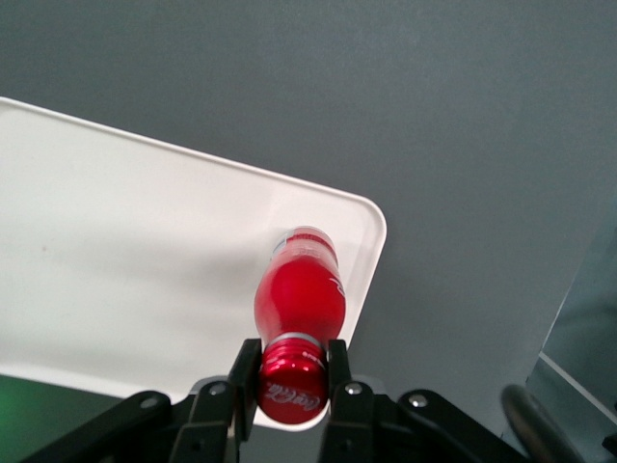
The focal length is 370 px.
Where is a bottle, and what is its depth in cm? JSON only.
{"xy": [299, 296], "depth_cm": 17.3}
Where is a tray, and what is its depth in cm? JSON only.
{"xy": [138, 240], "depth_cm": 34.2}
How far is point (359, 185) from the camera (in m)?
0.344
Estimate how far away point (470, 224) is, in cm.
36.0
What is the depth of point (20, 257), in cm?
33.9
